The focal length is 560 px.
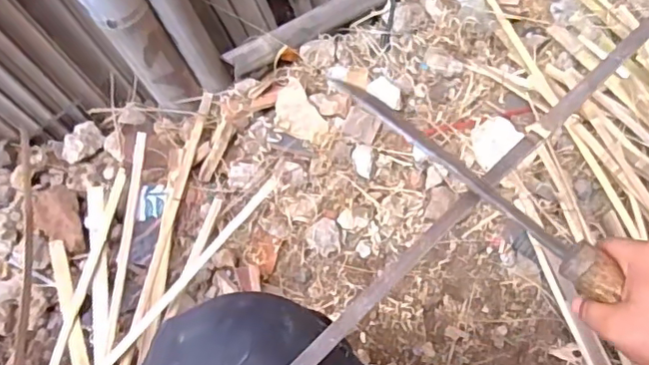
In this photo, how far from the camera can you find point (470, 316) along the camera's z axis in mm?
797

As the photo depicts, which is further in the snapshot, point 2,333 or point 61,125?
point 61,125

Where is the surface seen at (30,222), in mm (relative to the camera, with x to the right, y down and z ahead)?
(-423, 66, 933)

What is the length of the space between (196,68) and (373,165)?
31.6 cm

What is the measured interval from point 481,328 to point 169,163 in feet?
1.786

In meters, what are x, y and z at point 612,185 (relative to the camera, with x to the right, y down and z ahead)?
(0.438, 0.003, 0.796)

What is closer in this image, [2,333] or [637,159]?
[637,159]

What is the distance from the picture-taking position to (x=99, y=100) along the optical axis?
1.010 meters

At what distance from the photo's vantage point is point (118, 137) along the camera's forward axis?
0.988 m

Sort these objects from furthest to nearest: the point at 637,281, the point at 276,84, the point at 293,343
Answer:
the point at 276,84, the point at 293,343, the point at 637,281

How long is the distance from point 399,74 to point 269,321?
62.7 centimetres

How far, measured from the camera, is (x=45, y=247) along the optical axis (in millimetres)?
911

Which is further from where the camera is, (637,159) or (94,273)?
(94,273)

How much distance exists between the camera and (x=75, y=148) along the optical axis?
3.244 ft

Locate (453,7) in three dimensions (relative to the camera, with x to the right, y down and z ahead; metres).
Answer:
(0.237, -0.312, 1.019)

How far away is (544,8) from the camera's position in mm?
1004

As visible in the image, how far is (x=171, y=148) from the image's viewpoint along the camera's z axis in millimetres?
959

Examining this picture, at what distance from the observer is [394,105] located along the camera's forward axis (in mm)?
921

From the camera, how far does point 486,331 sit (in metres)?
0.784

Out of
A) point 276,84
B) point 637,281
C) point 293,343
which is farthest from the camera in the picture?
point 276,84

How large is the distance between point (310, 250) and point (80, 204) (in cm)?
35.3

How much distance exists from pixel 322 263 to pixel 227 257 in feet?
0.457

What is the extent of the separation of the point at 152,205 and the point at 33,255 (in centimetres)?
17.2
